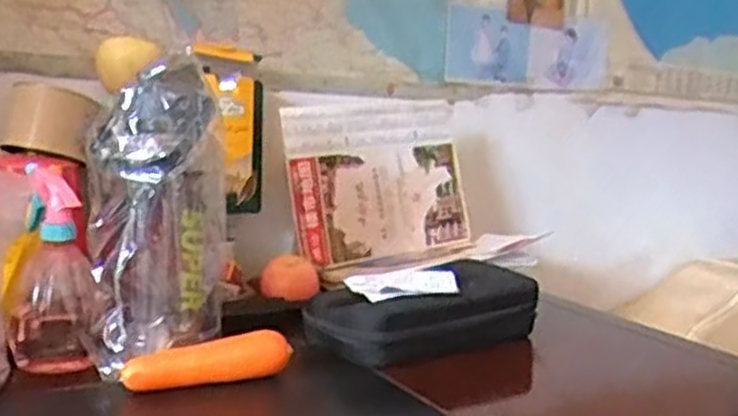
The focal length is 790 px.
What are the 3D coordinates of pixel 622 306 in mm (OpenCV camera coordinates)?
(570, 222, 1770)

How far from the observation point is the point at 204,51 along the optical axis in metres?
1.089

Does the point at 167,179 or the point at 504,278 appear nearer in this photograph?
the point at 167,179

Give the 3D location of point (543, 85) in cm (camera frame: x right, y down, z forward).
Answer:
(31.2, -21.9, 140.5)

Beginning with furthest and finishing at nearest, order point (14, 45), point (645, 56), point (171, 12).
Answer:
point (645, 56) → point (171, 12) → point (14, 45)

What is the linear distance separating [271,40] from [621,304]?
105.3 cm

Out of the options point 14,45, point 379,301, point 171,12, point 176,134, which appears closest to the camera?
point 176,134

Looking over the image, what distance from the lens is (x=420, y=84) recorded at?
4.251 ft

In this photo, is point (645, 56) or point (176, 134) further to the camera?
point (645, 56)

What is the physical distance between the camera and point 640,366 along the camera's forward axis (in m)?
1.059

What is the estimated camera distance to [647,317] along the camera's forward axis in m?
1.733

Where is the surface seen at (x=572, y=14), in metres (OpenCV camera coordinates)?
(0.364, -0.347, 1.409)

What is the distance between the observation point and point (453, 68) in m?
1.317

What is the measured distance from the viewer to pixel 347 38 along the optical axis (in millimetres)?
1175

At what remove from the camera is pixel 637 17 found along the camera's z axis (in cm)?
161.3

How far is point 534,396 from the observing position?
1.303 m

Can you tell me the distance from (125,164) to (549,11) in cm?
91.9

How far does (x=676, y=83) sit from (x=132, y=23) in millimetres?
1104

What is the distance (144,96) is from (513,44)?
31.62 inches

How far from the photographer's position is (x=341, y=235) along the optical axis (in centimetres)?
107.1

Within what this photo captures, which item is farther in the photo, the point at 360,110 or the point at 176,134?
the point at 360,110

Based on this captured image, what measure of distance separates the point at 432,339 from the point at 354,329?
0.113 meters

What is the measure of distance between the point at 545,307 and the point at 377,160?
318 mm
